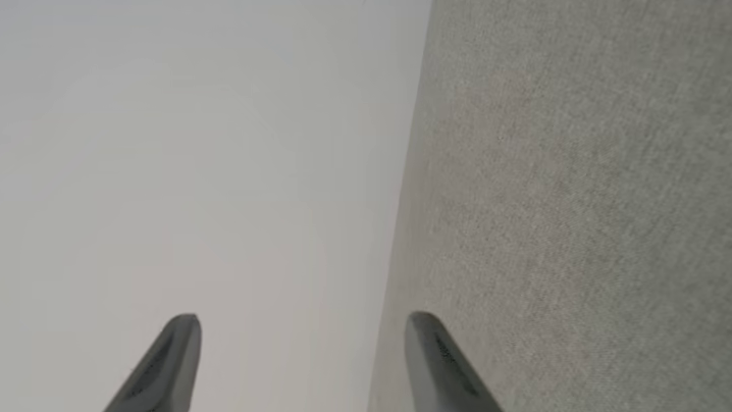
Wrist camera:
Q1. please estimate depth for the spot at pixel (725, 194)
Options: 23 inches | 11 inches | 6 inches
A1. 6 inches

Q2. please estimate depth for the spot at pixel (346, 89)
Options: 17 inches | 24 inches
A2. 24 inches

Q3. please estimate depth for the spot at pixel (697, 388)
Options: 12 inches | 6 inches
A3. 6 inches

Q4. please estimate depth for the spot at pixel (490, 182)
Options: 5 inches | 7 inches | 15 inches | 10 inches
A4. 10 inches

Q5. please estimate depth for the spot at pixel (590, 84)
Options: 2 inches | 8 inches | 4 inches
A5. 8 inches

